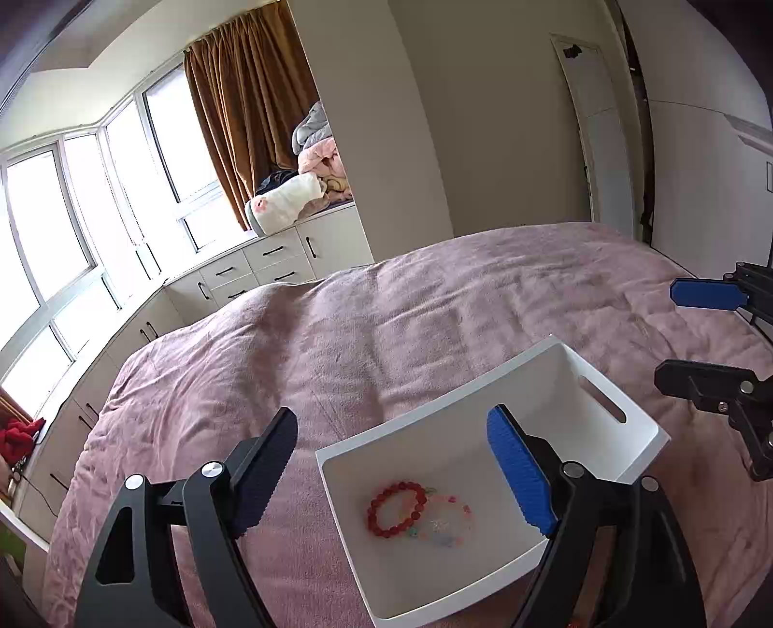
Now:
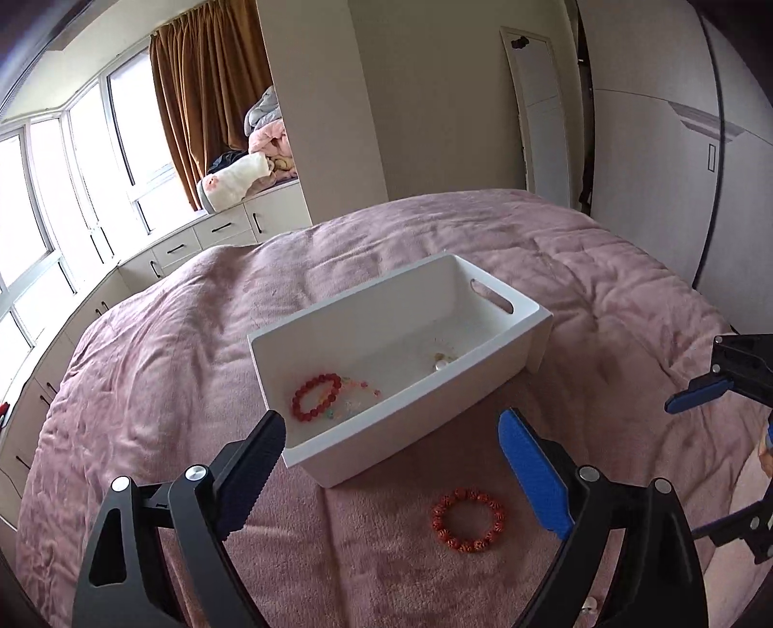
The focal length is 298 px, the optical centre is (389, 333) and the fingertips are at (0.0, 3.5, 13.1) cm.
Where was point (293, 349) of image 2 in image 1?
[373, 466]
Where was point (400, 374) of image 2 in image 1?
[493, 486]
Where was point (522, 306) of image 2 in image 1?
[637, 419]
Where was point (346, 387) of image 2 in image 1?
[431, 502]
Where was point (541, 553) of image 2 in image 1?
out of view
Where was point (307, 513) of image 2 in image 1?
out of view
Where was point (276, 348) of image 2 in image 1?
[350, 467]
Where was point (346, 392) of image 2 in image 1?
[432, 509]
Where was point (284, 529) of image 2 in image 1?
out of view
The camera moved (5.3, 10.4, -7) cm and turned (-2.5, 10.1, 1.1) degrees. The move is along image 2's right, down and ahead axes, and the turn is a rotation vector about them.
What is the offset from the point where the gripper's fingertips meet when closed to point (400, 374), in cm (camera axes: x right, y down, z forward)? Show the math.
Same point in image 1: (493, 486)
Lens distortion: too large to triangulate
Depth by eye ≈ 38.1 cm
Right of the camera = (x − centre x) × depth / focal length = (400 − 389) × 38.1 / 298 = 1.4 cm
Down from the camera = (y − centre y) × depth / focal length = (374 − 333) × 38.1 / 298 = 5.2 cm
Offset = (right, down, depth) − fingertips = (1.4, 5.2, 38.1) − (0.0, 3.5, 13.1) = (1.4, 1.7, 25.0) cm
If I closed now, would that point be between the fingertips? no
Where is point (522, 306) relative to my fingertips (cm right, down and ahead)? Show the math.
Same point in image 1: (637, 419)
Lens distortion: too large to triangulate
Depth by eye ≈ 31.9 cm
Right of the camera ≈ 15.4 cm
Down from the camera ≈ -3.2 cm
Offset = (right, down, depth) − fingertips = (15.4, -3.2, 31.9) − (0.0, 3.5, 13.1) = (15.4, -6.7, 18.8) cm
If I closed now, would that point be between the fingertips? no
